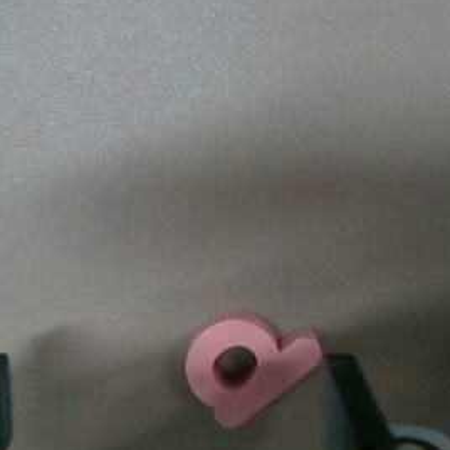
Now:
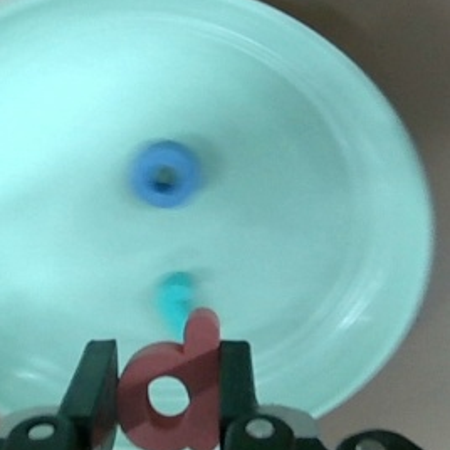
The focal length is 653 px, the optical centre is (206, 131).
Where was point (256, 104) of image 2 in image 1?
out of view
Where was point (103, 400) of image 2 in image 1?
on the gripper
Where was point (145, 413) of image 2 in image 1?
moved
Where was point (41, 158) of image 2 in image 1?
out of view
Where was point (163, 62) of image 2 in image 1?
out of view
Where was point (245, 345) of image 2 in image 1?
on the gripper
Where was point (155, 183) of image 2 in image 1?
out of view
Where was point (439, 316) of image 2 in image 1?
out of view
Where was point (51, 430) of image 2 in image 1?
on the gripper
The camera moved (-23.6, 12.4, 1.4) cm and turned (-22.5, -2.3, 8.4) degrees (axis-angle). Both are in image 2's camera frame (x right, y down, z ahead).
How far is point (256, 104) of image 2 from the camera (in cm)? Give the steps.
Match in image 1: out of view, so can't triangulate
Depth by eye: about 22.2 cm
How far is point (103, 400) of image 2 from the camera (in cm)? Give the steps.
Match in image 1: it moves with the camera, so can't triangulate
Depth by eye: about 13.8 cm
